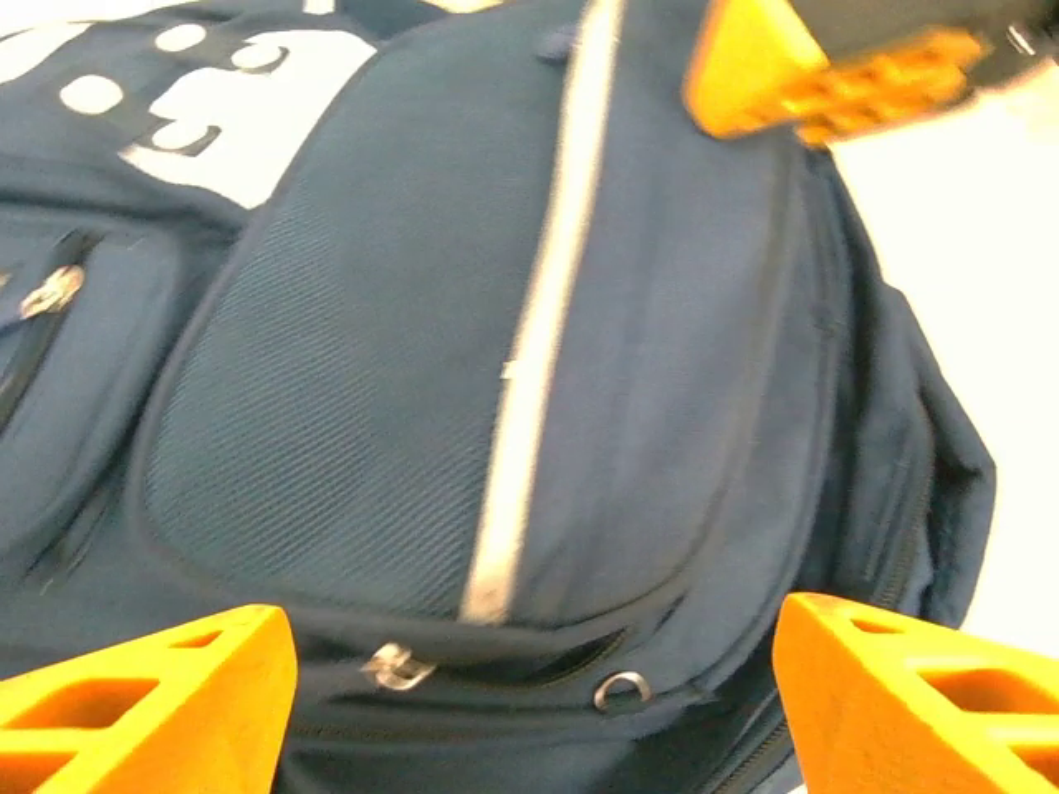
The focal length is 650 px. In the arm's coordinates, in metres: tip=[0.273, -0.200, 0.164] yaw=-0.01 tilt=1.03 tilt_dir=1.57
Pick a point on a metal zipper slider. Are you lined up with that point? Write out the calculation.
Metal zipper slider: at (63, 282)
Going straight down, the gripper lands at: (527, 702)
Offset right in the image: about -0.151 m
Offset up in the image: about 0.118 m
Image right, in the arm's axes = (cos(yaw), sin(yaw)) = (cos(-0.01), sin(-0.01)) = (1.000, -0.010)
Image up, in the arm's axes = (-sin(yaw), cos(yaw)) = (0.010, 1.000)
Move = offset right * image right + offset up * image up = -0.151 * (1.000, -0.010) + 0.118 * (0.010, 1.000) = (-0.150, 0.120) m
New position = tip + move = (0.273, -0.200) + (-0.150, 0.120) = (0.123, -0.080) m
Distance to move = sqrt((-0.150)^2 + 0.120^2) = 0.192 m
Lined up (within 0.02 m)? 0.192 >= 0.02, so no
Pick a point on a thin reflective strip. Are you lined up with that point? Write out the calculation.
Thin reflective strip: at (589, 73)
Going straight down, the gripper lands at: (527, 702)
Offset right in the image: about 0.016 m
Offset up in the image: about 0.150 m
Image right, in the arm's axes = (cos(yaw), sin(yaw)) = (cos(-0.01), sin(-0.01)) = (1.000, -0.010)
Image up, in the arm's axes = (-sin(yaw), cos(yaw)) = (0.010, 1.000)
Move = offset right * image right + offset up * image up = 0.016 * (1.000, -0.010) + 0.150 * (0.010, 1.000) = (0.018, 0.150) m
New position = tip + move = (0.273, -0.200) + (0.018, 0.150) = (0.291, -0.050) m
Distance to move = sqrt(0.018^2 + 0.150^2) = 0.151 m
Lined up (within 0.02 m)? 0.151 >= 0.02, so no
